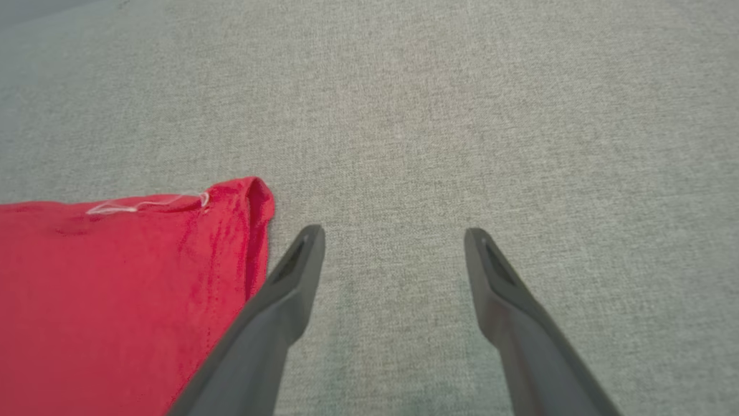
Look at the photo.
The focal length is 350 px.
Q: distance between point (308, 402) and point (394, 256)?
(A) 4.0 inches (B) 1.6 inches (C) 2.5 inches
C

What's the camera's distance to point (667, 188)?
(A) 11.1 inches (B) 5.7 inches
B

How far would I have to move to get from point (385, 363) to point (85, 217) in a straight line?
(A) 9.8 inches (B) 21.9 inches (C) 14.7 inches (D) 6.6 inches
D

Hey, which is nearer the camera, point (548, 333) or point (308, 402)?
(A) point (308, 402) (B) point (548, 333)
B

How far from the camera would you say point (85, 217) is?
(A) 7.1 inches (B) 4.3 inches (C) 2.6 inches (D) 11.9 inches
A

distance camera point (385, 363)
(A) 1.3 inches (B) 2.7 inches (C) 5.3 inches (D) 0.7 inches
C

